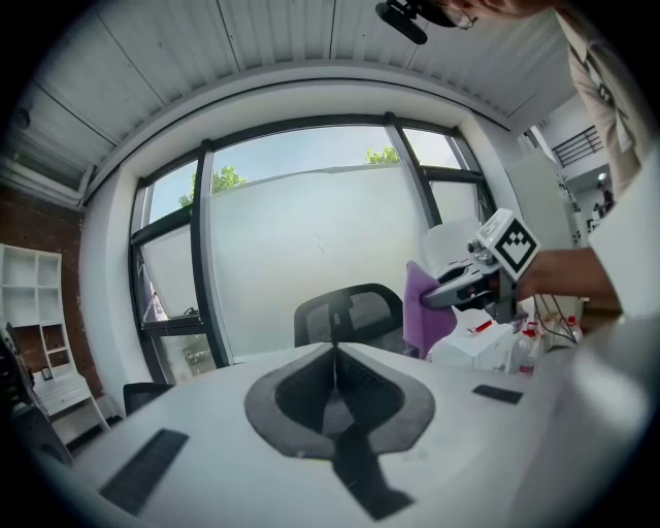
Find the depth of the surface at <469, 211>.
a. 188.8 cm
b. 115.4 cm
b.
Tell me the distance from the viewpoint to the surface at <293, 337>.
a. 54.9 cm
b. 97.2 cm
b.
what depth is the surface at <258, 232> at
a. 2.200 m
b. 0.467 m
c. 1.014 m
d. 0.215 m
c.
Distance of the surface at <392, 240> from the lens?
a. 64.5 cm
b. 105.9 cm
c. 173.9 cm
b.
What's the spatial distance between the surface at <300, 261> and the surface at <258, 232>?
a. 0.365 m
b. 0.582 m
a.
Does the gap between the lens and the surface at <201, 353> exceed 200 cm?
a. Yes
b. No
b.
